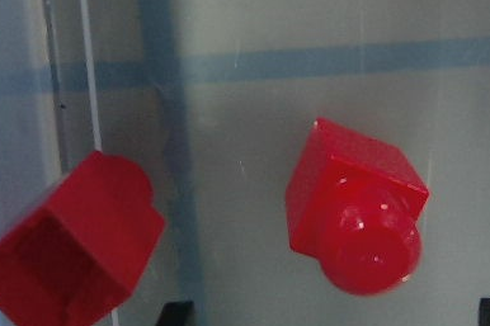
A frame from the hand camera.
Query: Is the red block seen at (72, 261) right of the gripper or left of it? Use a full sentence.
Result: To reach the red block seen at (72, 261), the hand has to go left.
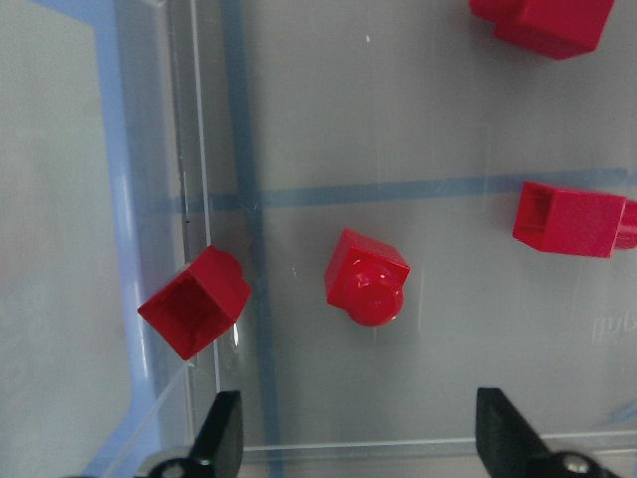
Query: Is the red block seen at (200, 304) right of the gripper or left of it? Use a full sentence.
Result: To reach the red block seen at (200, 304), the hand has to go left.
